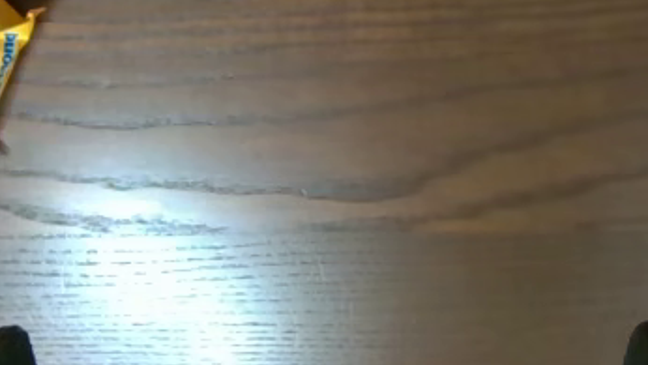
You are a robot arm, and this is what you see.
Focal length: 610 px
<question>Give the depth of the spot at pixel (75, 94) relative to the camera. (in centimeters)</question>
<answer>23.5cm</answer>
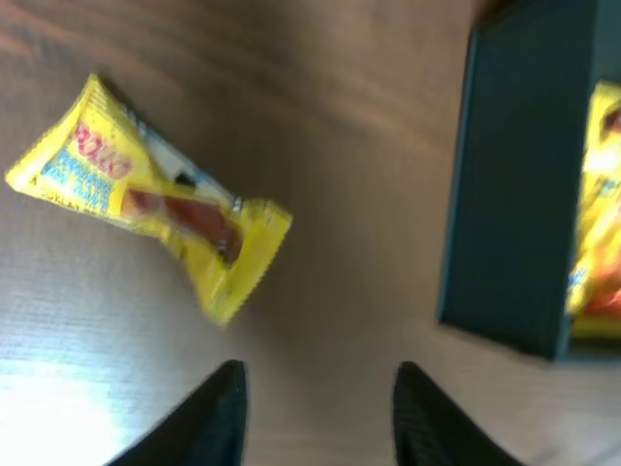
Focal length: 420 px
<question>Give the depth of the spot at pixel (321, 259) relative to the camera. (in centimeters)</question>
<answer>22.3cm</answer>
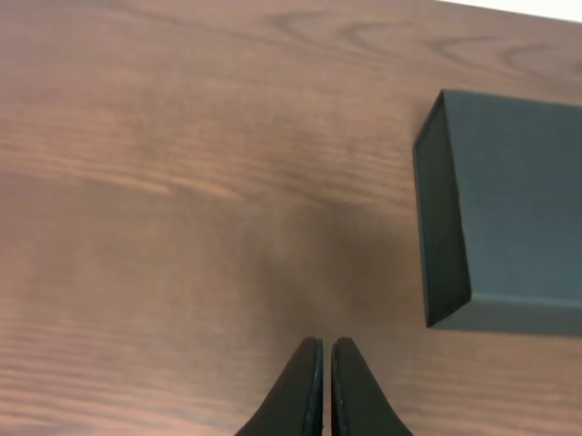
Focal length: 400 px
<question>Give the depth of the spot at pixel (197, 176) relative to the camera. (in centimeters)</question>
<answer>36.1cm</answer>
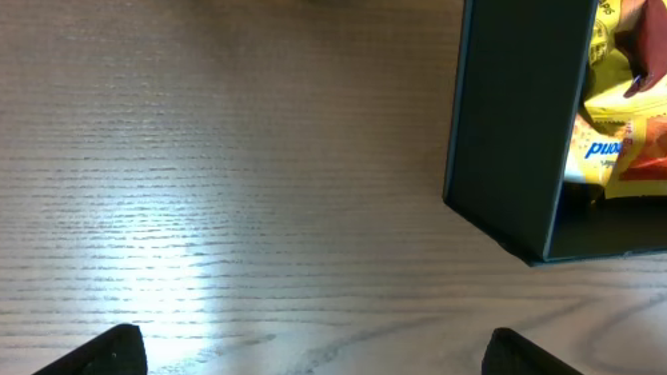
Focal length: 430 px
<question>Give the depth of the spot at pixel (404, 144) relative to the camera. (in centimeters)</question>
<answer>23.9cm</answer>
